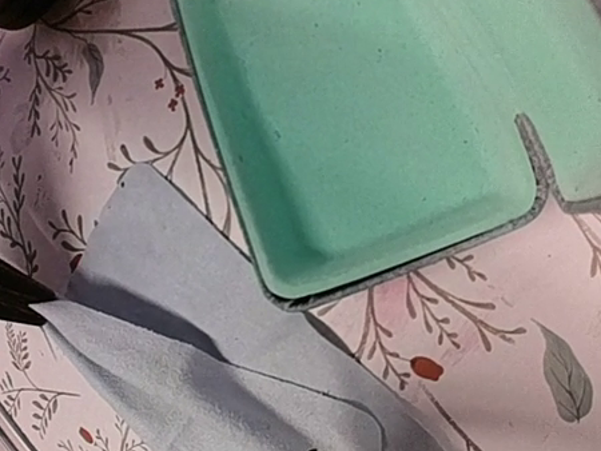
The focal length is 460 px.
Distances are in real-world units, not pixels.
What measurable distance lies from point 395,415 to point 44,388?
14.8cm

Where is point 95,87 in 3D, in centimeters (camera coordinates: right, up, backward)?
(-7.6, 5.2, -15.4)

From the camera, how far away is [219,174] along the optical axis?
130 mm

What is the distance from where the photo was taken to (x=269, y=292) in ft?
0.34

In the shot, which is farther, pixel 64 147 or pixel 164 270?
pixel 64 147

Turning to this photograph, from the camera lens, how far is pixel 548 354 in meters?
0.09

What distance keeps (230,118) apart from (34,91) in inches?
4.68

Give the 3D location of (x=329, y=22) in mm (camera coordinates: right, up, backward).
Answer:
(8, 55, -115)

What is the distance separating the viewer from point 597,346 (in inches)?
3.50

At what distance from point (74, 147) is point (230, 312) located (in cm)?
9.1

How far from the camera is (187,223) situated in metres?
0.13

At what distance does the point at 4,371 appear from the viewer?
0.18 m

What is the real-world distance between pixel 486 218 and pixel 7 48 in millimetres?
227

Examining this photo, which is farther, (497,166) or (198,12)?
(198,12)

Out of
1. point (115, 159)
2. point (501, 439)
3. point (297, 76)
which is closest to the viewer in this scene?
point (501, 439)

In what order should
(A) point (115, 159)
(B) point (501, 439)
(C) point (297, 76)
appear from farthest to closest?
(A) point (115, 159) → (C) point (297, 76) → (B) point (501, 439)

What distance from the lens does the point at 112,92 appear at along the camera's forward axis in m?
0.15

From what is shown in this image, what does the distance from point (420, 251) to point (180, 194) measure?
0.08 m

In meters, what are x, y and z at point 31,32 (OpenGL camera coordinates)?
(-0.126, 0.092, -0.176)

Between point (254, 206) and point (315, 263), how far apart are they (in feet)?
0.07

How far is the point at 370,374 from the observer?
0.365ft

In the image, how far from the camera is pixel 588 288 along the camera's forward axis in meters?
0.09

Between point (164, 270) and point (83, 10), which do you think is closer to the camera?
point (164, 270)
